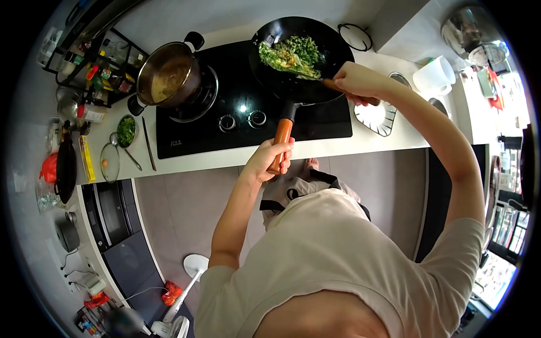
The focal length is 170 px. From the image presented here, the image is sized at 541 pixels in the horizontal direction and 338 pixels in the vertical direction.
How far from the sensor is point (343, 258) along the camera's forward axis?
17.6 centimetres

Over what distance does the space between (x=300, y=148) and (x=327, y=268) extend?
0.463 m

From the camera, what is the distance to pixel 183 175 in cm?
139.2

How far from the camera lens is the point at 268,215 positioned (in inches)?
19.52

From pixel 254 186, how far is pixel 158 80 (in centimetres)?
50.2

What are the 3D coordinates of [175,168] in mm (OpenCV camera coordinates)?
(-367, -1, 594)

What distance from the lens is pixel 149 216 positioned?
142.5 centimetres

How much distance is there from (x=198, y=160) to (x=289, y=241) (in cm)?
46.7

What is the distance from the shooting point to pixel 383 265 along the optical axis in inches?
5.91

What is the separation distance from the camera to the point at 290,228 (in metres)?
0.275

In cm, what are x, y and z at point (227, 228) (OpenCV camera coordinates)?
(-9.6, 13.2, 35.7)

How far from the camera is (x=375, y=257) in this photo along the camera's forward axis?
165mm

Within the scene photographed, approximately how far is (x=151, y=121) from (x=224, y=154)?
0.372 meters

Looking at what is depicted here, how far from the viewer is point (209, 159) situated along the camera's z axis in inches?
22.09

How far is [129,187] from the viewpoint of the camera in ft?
4.227

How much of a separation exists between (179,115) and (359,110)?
0.640 m

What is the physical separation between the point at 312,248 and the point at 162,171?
2.079ft

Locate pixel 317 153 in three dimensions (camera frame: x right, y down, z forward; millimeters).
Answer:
(165, -52, 596)
